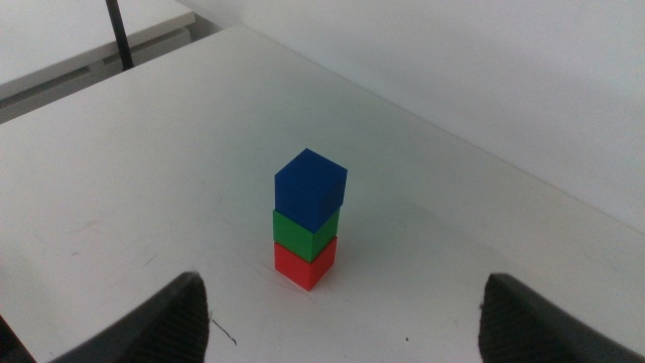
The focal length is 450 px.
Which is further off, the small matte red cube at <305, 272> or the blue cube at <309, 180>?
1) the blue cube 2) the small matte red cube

2

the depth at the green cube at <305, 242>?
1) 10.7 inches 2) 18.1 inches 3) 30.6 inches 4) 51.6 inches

2

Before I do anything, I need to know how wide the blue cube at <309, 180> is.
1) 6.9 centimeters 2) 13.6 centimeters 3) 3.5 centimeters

1

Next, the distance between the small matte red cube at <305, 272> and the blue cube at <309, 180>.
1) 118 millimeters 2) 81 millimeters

1

